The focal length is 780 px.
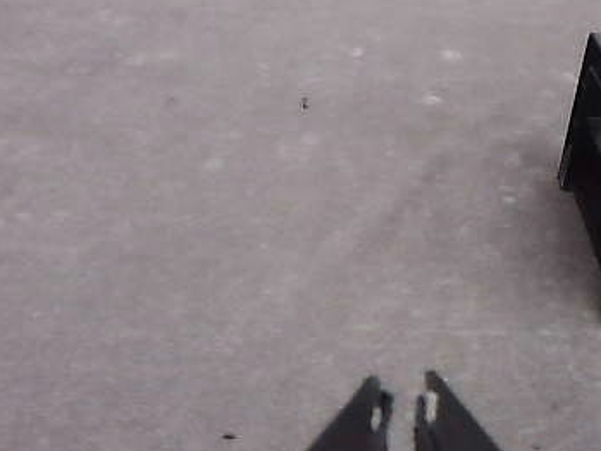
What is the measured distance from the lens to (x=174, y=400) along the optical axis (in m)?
0.275

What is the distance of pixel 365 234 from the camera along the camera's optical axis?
0.354 m

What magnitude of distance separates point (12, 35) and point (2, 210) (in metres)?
0.227

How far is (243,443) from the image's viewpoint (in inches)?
10.18

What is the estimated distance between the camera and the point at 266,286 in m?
0.325

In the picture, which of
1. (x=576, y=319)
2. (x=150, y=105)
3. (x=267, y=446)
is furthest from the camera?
(x=150, y=105)

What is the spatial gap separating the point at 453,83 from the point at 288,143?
0.439ft

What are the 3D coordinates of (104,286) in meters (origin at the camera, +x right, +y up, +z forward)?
(-0.078, -0.024, 0.328)

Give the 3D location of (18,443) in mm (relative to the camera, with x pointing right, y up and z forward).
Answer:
(-88, -69, 264)

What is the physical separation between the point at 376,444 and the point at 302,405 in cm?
17.4

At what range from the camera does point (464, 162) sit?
1.344 feet

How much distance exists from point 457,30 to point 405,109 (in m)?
0.146

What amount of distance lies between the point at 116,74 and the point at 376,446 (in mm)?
438

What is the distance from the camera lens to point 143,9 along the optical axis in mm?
605

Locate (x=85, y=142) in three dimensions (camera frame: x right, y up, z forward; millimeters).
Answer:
(-112, 44, 430)

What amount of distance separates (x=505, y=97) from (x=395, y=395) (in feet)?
0.869

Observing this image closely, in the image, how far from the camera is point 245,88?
19.14 inches

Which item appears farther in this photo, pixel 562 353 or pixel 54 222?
pixel 54 222

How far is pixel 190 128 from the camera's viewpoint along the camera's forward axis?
0.443 metres

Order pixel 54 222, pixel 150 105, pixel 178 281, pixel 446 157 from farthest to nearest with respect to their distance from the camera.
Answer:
pixel 150 105 > pixel 446 157 > pixel 54 222 > pixel 178 281

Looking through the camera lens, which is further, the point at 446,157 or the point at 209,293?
the point at 446,157

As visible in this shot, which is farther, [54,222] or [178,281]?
[54,222]

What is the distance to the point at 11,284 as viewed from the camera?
0.331m
